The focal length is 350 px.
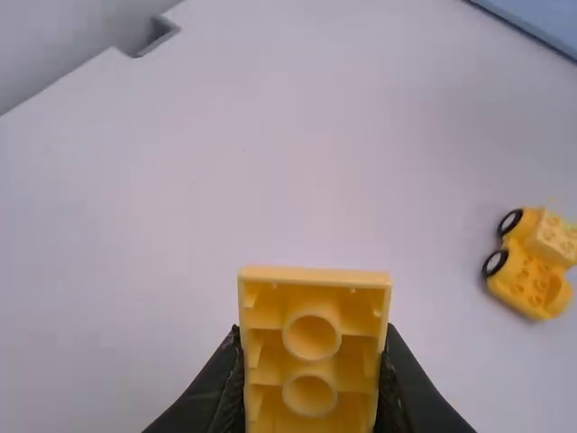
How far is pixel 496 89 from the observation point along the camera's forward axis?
16.18 inches

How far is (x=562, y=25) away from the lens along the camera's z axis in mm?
469

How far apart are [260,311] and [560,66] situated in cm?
56.0

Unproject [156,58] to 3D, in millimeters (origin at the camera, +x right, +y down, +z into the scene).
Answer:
(-139, -160, 346)

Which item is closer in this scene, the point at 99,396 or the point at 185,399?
the point at 185,399

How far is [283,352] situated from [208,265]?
193 millimetres

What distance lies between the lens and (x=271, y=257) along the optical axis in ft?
0.894

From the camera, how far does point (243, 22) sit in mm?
391

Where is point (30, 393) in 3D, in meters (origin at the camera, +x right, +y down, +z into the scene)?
(-0.159, 0.104, 0.209)

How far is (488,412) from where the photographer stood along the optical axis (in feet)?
0.815

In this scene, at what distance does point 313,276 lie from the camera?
0.078 m

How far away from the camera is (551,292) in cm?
27.3

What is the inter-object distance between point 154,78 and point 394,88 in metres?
0.247

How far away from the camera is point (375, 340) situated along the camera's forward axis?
0.259ft

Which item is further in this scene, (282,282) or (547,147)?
(547,147)

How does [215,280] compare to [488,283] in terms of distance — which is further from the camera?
[488,283]

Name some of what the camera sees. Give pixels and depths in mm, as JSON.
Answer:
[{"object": "block", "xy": [311, 347], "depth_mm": 78}]

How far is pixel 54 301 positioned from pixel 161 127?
0.532 ft
